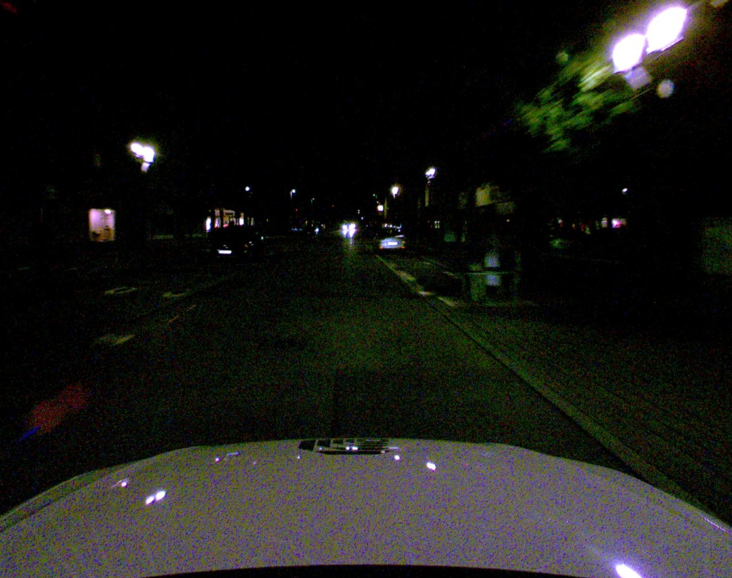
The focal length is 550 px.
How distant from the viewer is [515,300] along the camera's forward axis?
432 inches

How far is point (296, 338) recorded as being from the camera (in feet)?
26.3

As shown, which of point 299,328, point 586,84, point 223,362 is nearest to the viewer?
point 223,362

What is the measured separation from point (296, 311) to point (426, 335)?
10.8 feet

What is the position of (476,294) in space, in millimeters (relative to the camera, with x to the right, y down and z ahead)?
(2300, 114, 11772)

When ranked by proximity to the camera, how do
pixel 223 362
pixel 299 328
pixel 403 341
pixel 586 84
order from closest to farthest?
pixel 223 362, pixel 403 341, pixel 299 328, pixel 586 84

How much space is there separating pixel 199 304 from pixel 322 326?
4041 millimetres

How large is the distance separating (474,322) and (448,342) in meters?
1.50

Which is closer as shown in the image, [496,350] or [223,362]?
[223,362]

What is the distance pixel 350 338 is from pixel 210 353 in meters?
1.97

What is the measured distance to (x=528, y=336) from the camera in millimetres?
7831

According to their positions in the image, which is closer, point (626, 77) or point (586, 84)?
point (626, 77)

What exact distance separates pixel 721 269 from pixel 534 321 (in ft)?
14.0

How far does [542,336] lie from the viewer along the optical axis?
25.4 feet

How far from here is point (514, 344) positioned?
739 centimetres

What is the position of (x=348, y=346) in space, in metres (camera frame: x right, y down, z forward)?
(-0.24, 0.75, 7.48)

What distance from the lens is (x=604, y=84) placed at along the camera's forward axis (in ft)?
37.4

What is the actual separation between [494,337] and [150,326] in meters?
5.46

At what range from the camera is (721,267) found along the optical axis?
10.4 m

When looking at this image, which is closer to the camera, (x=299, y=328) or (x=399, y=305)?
(x=299, y=328)

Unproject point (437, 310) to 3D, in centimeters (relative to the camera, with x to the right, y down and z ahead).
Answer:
(134, 40, 1062)

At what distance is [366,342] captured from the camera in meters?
7.71

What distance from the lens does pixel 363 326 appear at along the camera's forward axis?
9.01 meters
